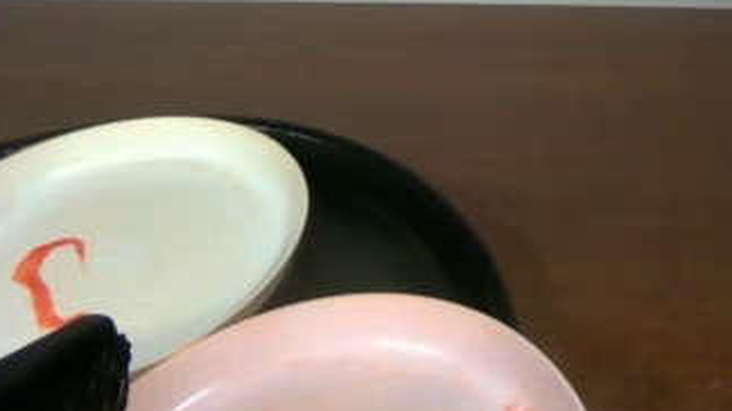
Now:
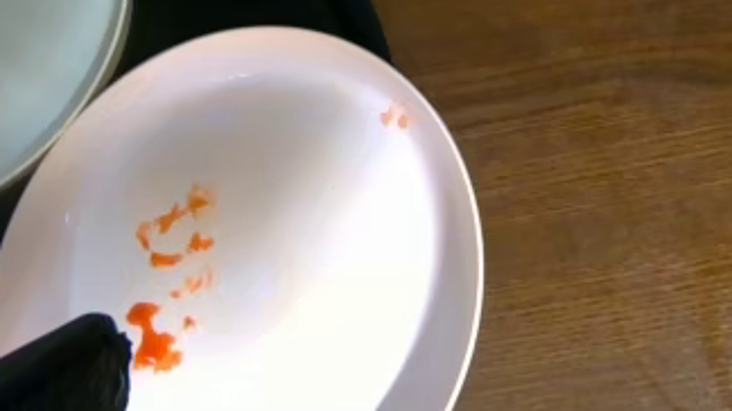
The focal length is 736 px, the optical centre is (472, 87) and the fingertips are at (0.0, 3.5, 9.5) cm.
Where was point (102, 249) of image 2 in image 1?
out of view
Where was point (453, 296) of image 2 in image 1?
out of view
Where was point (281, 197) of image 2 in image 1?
out of view
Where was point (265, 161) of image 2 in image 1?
out of view
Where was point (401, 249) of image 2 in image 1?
out of view
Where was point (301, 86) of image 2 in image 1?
[425, 365]
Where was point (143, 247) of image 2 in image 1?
out of view
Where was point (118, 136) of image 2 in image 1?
[225, 376]
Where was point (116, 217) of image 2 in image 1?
out of view
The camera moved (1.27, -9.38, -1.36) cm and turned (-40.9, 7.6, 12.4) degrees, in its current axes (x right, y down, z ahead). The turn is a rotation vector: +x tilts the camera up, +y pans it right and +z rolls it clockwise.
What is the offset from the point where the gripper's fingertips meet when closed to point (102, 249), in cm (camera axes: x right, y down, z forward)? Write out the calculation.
In image 1: out of view, so can't triangulate
Depth by eye ≈ 28.4 cm
Right of the camera = (x - centre x) × depth / focal length = (102 - 472) × 28.4 / 736 = -14.3 cm
Down from the camera = (y - centre y) × depth / focal length = (249 - 87) × 28.4 / 736 = 6.3 cm
Offset = (right, down, depth) - fingertips = (-14.3, 6.3, 28.4) - (0.0, 3.5, 9.5) = (-14.3, 2.8, 18.9) cm
Between the fingers? no
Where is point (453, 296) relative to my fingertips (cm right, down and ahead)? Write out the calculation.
In image 1: out of view, so can't triangulate
Depth by eye ≈ 24.3 cm
Right of the camera = (x - centre x) × depth / focal length = (453 - 472) × 24.3 / 736 = -0.6 cm
Down from the camera = (y - centre y) × depth / focal length = (296 - 87) × 24.3 / 736 = 6.9 cm
Offset = (right, down, depth) - fingertips = (-0.6, 6.9, 24.3) - (0.0, 3.5, 9.5) = (-0.6, 3.4, 14.8) cm
Between the fingers? no
